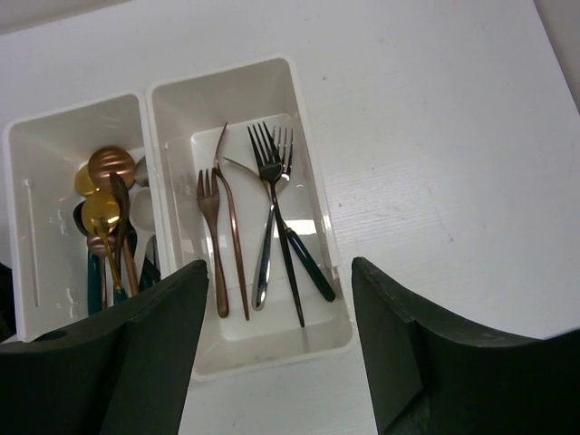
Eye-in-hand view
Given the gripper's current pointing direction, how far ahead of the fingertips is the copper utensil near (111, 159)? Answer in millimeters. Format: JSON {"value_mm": 221}
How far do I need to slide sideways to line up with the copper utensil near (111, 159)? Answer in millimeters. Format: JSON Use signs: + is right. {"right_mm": -190}
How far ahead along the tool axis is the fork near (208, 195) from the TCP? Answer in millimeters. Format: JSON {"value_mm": 196}
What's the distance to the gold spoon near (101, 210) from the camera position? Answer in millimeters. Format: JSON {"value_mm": 365}
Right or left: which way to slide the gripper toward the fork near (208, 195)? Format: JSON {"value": "left"}
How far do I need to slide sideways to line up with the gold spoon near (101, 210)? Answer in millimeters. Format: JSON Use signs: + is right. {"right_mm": -189}
